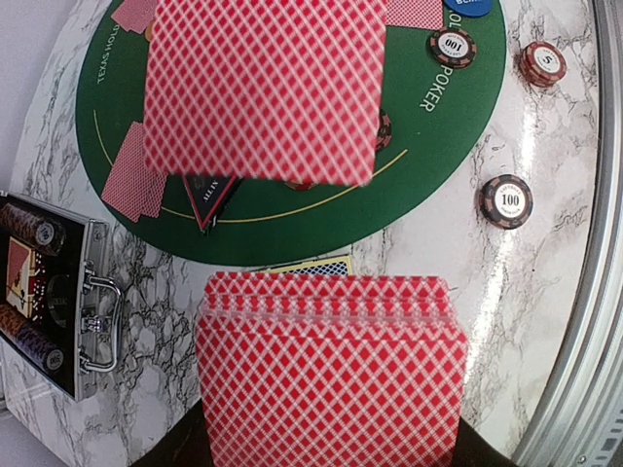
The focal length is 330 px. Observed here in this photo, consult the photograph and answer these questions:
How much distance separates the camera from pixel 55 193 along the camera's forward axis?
0.313 metres

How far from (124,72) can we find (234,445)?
38.3 centimetres

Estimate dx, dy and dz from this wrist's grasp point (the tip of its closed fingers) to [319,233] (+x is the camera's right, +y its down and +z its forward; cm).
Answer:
(0.1, -5.8, 15.7)

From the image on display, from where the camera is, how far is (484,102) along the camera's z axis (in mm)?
227

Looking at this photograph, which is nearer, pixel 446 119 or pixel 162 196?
pixel 446 119

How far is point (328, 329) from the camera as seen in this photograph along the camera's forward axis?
0.065m

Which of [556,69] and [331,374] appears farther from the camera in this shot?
[556,69]

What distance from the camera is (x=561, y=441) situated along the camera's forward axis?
8.20 inches

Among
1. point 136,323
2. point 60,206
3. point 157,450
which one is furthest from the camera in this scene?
point 60,206

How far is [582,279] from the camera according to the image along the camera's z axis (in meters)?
0.211

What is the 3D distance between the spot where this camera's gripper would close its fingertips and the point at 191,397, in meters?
0.238

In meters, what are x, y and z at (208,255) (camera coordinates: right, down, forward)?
(-0.092, 0.013, 0.267)

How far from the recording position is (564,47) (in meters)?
0.211

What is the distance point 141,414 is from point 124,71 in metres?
0.380

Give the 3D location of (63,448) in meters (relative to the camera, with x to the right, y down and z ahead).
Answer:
(-0.377, 0.309, 0.318)

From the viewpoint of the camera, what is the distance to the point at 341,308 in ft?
0.225

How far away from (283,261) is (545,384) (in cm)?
24.9

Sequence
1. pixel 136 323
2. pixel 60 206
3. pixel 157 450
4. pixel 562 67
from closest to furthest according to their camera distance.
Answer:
pixel 157 450 < pixel 562 67 < pixel 136 323 < pixel 60 206

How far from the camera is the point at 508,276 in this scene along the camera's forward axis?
22.5 cm

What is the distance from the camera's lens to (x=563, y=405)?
210mm

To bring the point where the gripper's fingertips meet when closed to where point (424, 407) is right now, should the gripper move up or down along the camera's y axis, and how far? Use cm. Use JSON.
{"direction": "up", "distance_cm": 1.8}

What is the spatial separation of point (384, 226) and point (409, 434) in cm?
19.0

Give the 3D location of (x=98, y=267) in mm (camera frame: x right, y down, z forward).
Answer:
(-224, 27, 285)

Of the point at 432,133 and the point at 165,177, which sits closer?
the point at 432,133

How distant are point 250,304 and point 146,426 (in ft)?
1.087

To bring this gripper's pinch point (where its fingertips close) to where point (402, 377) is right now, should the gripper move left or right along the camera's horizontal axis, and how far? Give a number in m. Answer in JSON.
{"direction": "right", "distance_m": 0.016}

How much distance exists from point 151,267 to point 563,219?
0.364m
